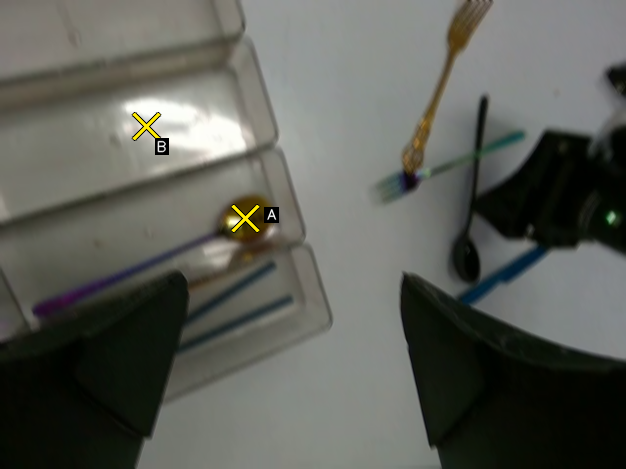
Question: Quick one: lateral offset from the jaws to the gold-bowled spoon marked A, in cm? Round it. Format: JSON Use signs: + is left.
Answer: {"left_cm": 5}

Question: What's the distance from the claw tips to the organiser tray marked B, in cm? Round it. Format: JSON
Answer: {"estimate_cm": 23}

